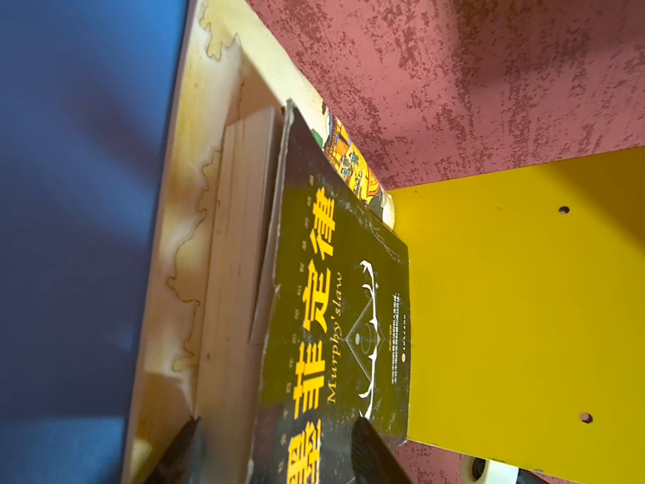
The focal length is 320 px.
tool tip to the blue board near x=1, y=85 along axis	15 mm
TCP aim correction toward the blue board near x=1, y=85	left 58 mm, up 88 mm
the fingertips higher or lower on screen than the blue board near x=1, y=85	lower
